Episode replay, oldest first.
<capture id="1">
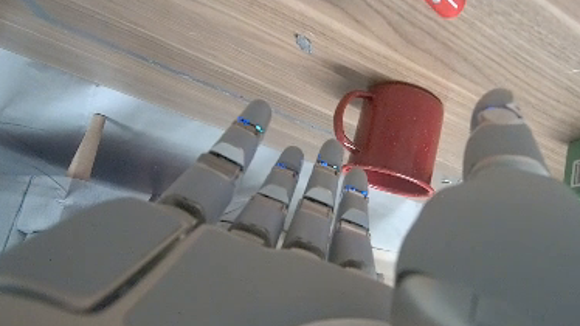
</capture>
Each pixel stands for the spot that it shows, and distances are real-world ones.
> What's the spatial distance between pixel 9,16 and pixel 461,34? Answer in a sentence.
The distance separating pixel 9,16 and pixel 461,34 is roughly 55.3 centimetres.
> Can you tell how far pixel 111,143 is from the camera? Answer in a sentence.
Pixel 111,143 is at a depth of 73.8 centimetres.
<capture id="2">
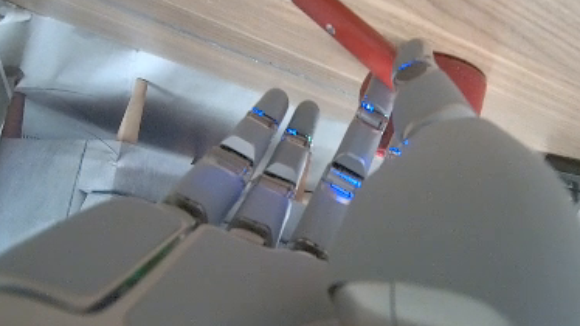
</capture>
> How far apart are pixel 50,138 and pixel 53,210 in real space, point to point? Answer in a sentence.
Pixel 50,138 and pixel 53,210 sit about 11.8 centimetres from each other.
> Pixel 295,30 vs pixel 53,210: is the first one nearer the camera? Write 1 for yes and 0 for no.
1
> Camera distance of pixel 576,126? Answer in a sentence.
Pixel 576,126 has a depth from the camera of 28.8 centimetres.
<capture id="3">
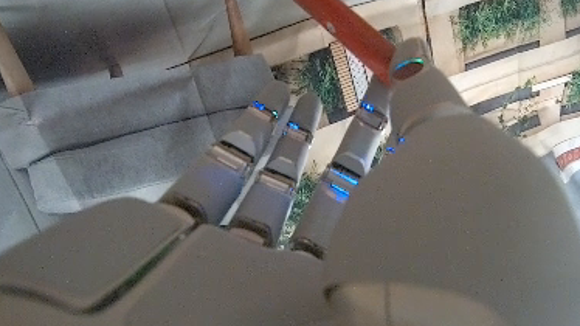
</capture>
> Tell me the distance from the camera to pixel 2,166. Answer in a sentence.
Pixel 2,166 is at a depth of 64.3 centimetres.
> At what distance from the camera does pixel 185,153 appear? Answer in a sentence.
The distance between the lens and pixel 185,153 is 67.4 centimetres.
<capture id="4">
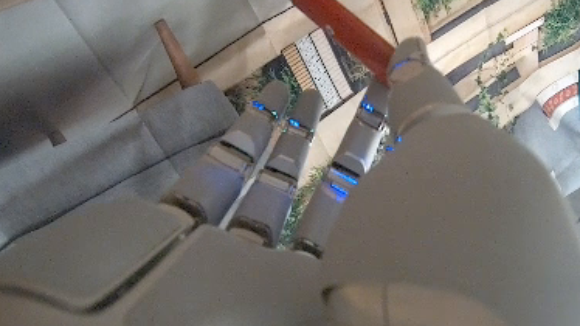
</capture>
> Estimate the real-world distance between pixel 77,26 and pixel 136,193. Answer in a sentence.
The straight-line distance between pixel 77,26 and pixel 136,193 is 24.5 centimetres.
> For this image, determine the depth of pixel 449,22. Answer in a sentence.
From where the picture was taken, pixel 449,22 is about 71.4 centimetres away.
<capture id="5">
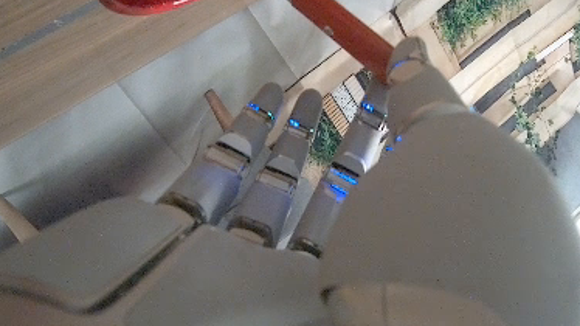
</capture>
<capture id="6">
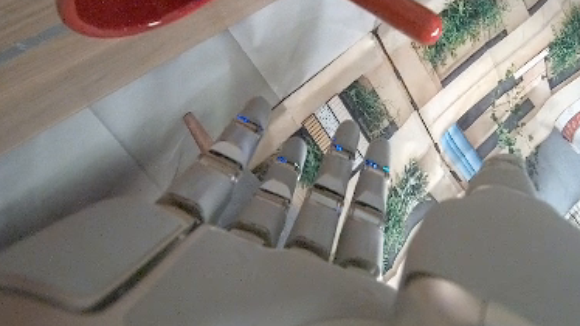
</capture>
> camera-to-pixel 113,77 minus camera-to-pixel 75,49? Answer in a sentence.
From the camera, pixel 113,77 is more distant than pixel 75,49 by 13.9 centimetres.
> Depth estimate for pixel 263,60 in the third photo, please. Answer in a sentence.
The depth of pixel 263,60 in the third photo is 64.8 centimetres.
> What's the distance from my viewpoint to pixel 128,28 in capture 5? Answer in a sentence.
Relative to the camera, pixel 128,28 in capture 5 sits at a depth of 44.6 centimetres.
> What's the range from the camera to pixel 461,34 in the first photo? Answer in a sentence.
Seen from the camera, pixel 461,34 in the first photo lies at a depth of 21.3 centimetres.
